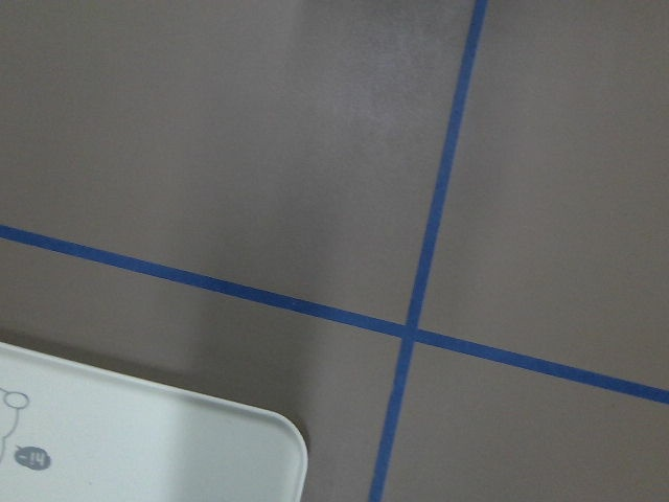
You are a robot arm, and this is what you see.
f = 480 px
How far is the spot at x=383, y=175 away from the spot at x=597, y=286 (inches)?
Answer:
7.5 inches
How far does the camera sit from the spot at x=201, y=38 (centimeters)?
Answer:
39.8 centimeters
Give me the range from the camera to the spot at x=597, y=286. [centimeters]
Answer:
38.0 centimeters
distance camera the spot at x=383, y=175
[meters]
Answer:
0.388 meters
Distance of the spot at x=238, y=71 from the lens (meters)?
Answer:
0.395 meters
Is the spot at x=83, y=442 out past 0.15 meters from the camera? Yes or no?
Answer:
Yes
